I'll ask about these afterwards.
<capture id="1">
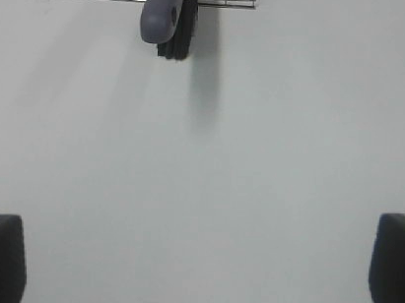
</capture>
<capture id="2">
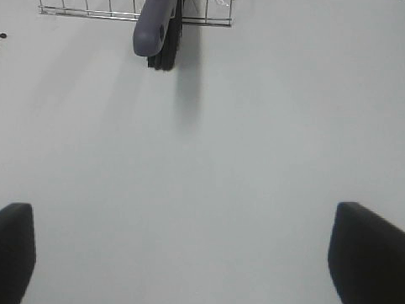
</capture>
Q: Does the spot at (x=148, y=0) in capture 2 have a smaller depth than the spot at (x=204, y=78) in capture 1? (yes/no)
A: Yes
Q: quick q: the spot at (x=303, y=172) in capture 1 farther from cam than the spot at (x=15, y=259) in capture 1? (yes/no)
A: Yes
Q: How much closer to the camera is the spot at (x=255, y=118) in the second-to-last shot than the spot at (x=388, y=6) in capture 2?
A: 0.174 m
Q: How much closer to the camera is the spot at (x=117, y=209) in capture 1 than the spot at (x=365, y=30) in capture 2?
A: 0.201 m
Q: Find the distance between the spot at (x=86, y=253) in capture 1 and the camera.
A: About 0.404 m
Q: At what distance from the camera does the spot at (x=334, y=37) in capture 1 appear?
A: About 0.591 m
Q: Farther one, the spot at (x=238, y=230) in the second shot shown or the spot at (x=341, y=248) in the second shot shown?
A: The spot at (x=238, y=230) in the second shot shown
